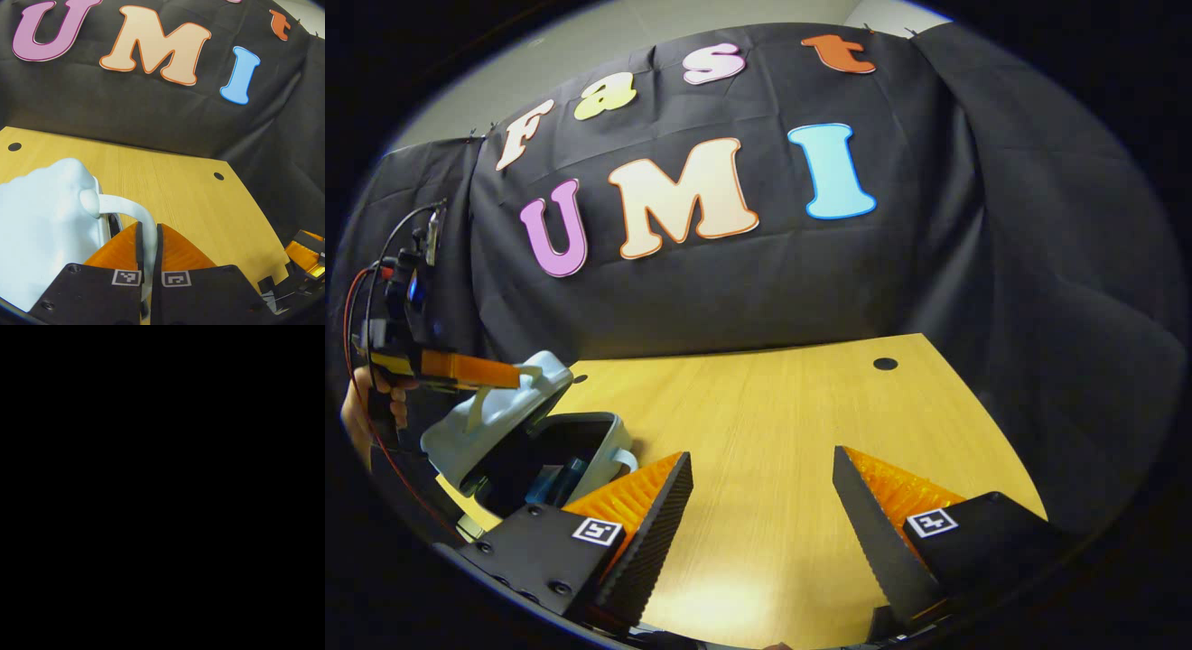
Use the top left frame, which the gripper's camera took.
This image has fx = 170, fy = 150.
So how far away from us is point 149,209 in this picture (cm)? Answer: Close to 44.9 cm.
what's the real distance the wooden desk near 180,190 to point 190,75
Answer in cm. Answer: About 45.1 cm.
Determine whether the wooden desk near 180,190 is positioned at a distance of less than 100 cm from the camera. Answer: yes
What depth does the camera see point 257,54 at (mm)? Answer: Close to 470 mm.
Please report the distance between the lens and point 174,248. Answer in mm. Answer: Approximately 98 mm.
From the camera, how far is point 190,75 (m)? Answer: The camera is 0.499 m from point 190,75.
